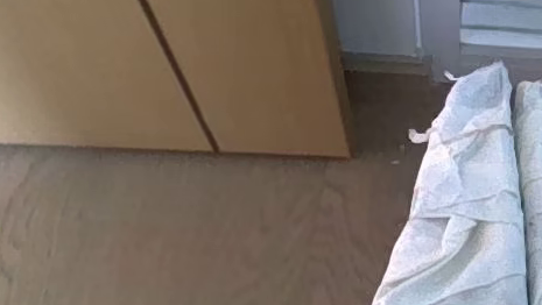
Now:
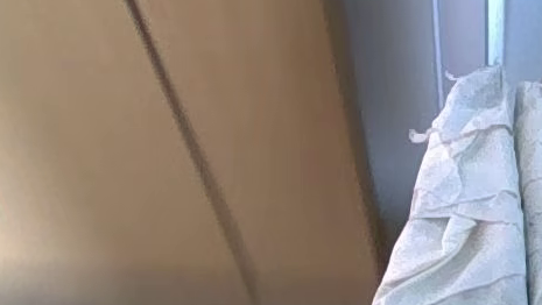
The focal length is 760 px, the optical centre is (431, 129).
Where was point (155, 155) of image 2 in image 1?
[104, 14]
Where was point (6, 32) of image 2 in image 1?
out of view
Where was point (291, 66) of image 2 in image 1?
out of view
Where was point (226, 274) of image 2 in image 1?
[190, 146]
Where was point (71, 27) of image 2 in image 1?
out of view
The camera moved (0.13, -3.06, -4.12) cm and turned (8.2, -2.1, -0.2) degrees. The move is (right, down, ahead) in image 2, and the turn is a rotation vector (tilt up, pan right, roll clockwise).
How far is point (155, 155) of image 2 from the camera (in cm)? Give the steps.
Same point in image 1: (104, 14)
Lens distortion: small
With the camera's turn undone = (104, 14) rotated by (-8.2, 2.1, 0.2) degrees = (140, 123)
Parallax in y = 123 - 155 = -32 px
Pixels from centre = 123 - 129 = -6 px
Depth = (focal length * move down - pixels from centre * move ahead) / parallax = (760 * (-3.06) - (-6) * (-4.12)) / (-32) = (-2325.6 - 24.72) / (-32) = -2350.32 / (-32) = 73.4 cm
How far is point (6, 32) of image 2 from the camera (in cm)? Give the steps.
Same point in image 1: out of view, so can't triangulate
Depth by eye: about 61.0 cm
